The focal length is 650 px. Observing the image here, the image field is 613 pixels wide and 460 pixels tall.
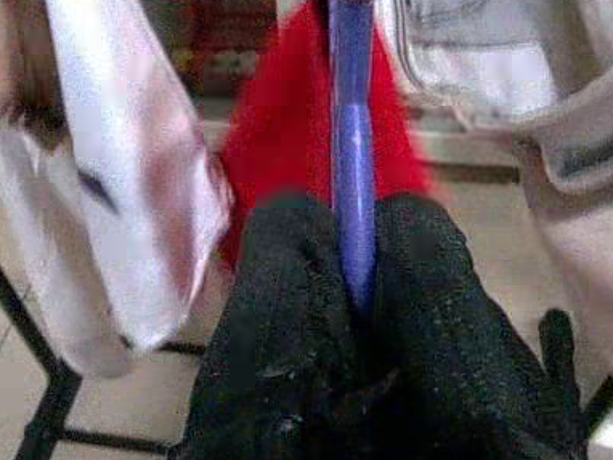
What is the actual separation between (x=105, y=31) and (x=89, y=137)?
0.051 m

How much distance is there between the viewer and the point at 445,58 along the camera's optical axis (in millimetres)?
391

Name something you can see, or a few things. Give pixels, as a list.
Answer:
- purple hanger (355, 39)

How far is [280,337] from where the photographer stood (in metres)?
0.064

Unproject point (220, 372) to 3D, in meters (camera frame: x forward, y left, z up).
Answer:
(0.064, 0.008, -0.014)

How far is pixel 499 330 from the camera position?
2.65 inches

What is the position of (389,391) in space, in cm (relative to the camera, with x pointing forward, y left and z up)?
(6.7, -0.8, -1.6)

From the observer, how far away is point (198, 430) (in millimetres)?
61

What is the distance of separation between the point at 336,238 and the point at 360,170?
10 millimetres

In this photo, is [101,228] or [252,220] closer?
[252,220]

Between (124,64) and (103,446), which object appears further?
(103,446)

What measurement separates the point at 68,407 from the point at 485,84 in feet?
2.225

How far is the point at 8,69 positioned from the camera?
1.015ft

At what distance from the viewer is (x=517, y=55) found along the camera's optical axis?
0.401m

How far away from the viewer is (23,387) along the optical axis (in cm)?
86.4

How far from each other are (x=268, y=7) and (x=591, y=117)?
64.1 centimetres

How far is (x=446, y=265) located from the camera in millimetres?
74

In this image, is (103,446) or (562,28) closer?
(562,28)
